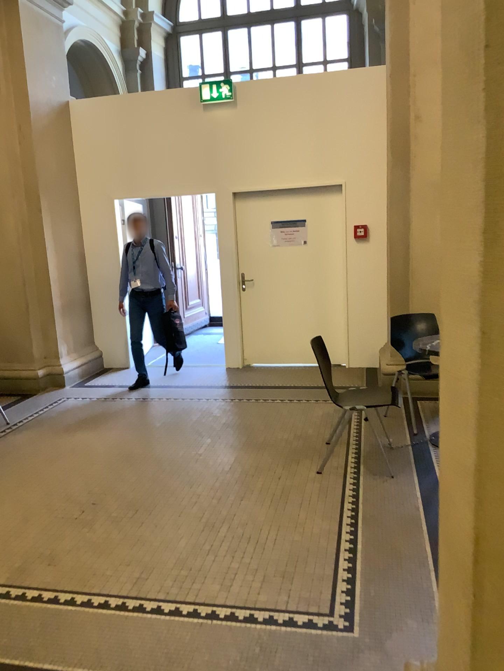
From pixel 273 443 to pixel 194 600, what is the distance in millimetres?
1797

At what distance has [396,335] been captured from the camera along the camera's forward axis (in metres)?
3.99

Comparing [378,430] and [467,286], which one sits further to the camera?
[378,430]

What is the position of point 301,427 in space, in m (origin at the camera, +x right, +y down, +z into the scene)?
(0.40, 0.78, 4.40)

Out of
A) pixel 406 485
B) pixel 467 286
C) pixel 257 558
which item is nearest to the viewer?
pixel 467 286

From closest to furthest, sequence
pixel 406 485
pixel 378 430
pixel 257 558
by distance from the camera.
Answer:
pixel 257 558, pixel 406 485, pixel 378 430

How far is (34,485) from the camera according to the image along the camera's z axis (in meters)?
3.59

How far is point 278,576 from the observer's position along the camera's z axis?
2510 mm

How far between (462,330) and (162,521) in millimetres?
2416

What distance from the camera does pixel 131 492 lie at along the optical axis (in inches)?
134

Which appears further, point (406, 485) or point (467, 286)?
point (406, 485)

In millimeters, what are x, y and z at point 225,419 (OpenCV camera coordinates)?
(-209, 760, 4656)

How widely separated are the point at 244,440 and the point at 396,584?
6.30 ft

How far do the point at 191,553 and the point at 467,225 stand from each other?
89.8 inches

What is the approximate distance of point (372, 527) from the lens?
9.45ft

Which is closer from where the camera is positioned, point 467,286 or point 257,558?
point 467,286

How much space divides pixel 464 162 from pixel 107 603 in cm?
225

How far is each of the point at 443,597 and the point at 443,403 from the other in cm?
47

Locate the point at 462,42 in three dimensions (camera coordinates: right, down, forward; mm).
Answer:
(375, -509, 995)

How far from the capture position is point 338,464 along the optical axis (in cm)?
365

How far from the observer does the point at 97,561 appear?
2.71 metres

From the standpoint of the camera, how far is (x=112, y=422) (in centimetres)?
468

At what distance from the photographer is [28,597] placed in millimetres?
2461
